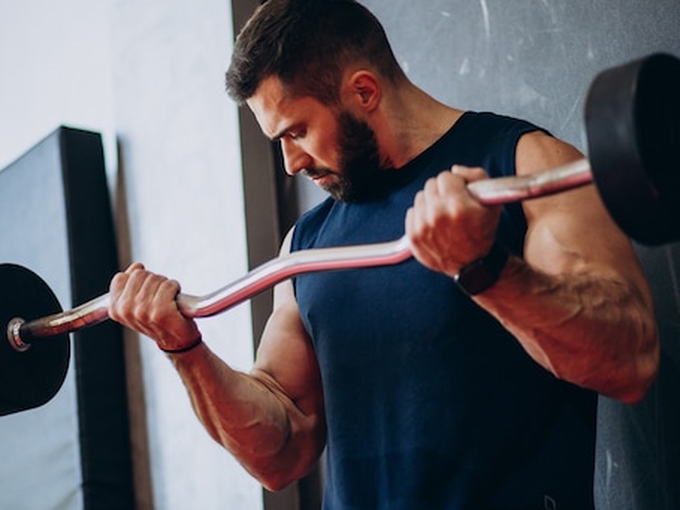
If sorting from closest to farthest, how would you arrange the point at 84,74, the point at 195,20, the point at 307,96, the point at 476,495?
the point at 476,495 < the point at 307,96 < the point at 195,20 < the point at 84,74

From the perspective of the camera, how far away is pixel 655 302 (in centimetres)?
123

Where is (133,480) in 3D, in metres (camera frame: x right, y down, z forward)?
(-0.51, 0.56, 2.01)

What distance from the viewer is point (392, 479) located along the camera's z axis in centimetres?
110

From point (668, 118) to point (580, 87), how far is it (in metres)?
0.56

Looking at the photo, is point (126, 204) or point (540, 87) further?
point (126, 204)

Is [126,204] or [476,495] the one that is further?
[126,204]

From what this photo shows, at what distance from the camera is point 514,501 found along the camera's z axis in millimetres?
1023

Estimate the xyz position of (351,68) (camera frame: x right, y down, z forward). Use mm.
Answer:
(19, -297, 1303)

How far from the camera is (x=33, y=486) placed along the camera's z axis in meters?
2.09

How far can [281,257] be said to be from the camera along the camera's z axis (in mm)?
1008

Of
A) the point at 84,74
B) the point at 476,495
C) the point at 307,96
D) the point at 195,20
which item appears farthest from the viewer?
the point at 84,74

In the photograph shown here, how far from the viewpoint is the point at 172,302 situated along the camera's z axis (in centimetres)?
116

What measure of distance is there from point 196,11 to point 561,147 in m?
1.13

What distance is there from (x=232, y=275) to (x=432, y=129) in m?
0.67

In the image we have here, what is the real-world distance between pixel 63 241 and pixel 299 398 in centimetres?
92

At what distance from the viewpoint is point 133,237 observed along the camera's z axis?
2064mm

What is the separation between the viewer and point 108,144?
7.12ft

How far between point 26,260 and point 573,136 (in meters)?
1.49

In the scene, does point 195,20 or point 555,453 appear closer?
point 555,453

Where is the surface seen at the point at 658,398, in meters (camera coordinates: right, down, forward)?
(0.46, 0.21, 1.22)

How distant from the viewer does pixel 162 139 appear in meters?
1.99

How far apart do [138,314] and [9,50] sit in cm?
203
